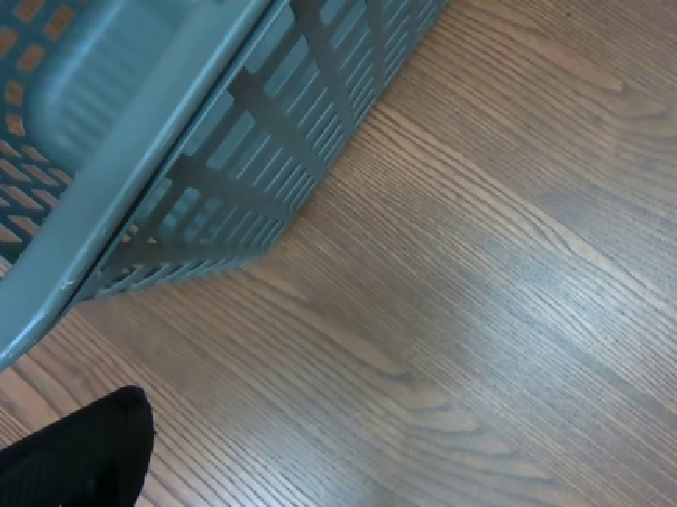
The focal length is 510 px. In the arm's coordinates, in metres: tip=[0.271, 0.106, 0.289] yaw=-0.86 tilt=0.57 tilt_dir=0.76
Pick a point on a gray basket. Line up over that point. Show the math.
Gray basket: pixel (74, 111)
Where the gripper would land: (420, 328)
Error right in the picture ≈ -0.281 m
Error up in the picture ≈ 0.170 m
Picture right, in the arm's axes = (cos(yaw), sin(yaw)) = (cos(-0.86), sin(-0.86)) = (0.652, -0.758)
Picture up, in the arm's axes = (-sin(yaw), cos(yaw)) = (0.758, 0.652)
Move = error right × picture right + error up × picture up = -0.281 × (0.652, -0.758) + 0.170 × (0.758, 0.652) = (-0.054, 0.324) m
Goal = tip + move = (0.271, 0.106) + (-0.054, 0.324) = (0.217, 0.430) m
Length of the move = √((-0.054)² + 0.324²) = 0.328 m
Already lined up (within 0.02 m)? 0.328 ≥ 0.02, so no
